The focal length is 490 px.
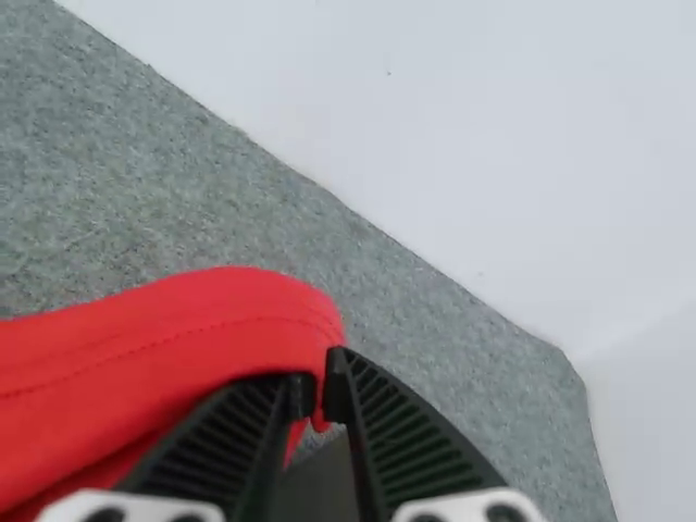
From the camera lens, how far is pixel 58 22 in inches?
14.23

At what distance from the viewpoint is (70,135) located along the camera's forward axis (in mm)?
313

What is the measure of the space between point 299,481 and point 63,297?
16.1 cm

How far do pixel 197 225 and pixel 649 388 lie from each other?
0.468 metres

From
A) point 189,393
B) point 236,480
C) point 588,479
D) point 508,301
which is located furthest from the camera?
point 508,301

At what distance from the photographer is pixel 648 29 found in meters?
0.359

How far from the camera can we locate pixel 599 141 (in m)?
0.427

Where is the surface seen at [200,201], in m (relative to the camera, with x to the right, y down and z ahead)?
(-0.111, -0.043, 0.348)

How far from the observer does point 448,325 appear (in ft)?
1.488

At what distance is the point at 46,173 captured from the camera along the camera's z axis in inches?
11.34

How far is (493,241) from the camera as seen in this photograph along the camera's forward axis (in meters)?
0.523

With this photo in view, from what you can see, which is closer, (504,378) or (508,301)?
(504,378)

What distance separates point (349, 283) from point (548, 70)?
0.778ft

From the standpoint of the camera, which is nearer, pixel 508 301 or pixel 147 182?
pixel 147 182

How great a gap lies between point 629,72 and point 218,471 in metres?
0.421

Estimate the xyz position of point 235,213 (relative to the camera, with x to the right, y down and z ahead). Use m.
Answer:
(-0.091, -0.036, 0.364)

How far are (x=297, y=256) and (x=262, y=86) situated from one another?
164 millimetres

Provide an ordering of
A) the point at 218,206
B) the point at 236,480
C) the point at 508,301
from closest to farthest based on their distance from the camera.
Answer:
the point at 236,480
the point at 218,206
the point at 508,301

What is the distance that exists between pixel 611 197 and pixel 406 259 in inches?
7.82

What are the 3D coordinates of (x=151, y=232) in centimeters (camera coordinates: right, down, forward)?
(-13.0, -1.9, 31.0)

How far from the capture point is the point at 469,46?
1.302 feet

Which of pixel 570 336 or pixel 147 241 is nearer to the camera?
pixel 147 241

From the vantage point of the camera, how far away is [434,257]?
1.773 feet
